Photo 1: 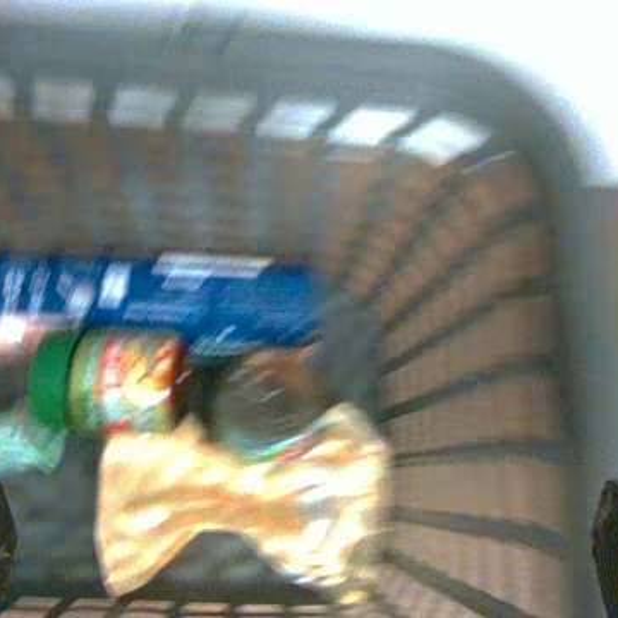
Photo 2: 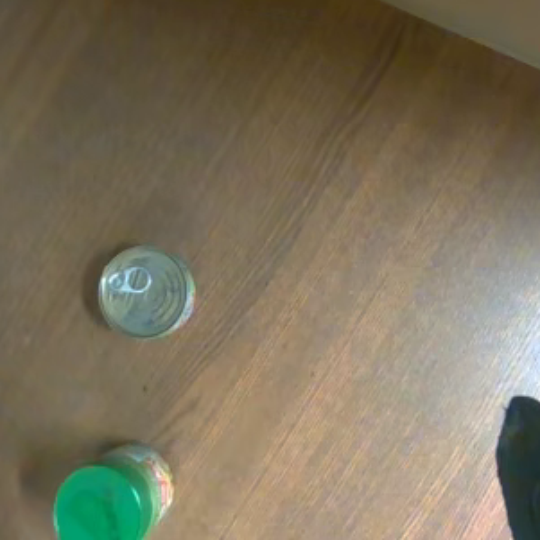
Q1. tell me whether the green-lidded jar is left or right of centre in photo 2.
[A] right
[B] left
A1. B

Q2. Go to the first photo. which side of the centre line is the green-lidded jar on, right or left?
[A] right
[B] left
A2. B

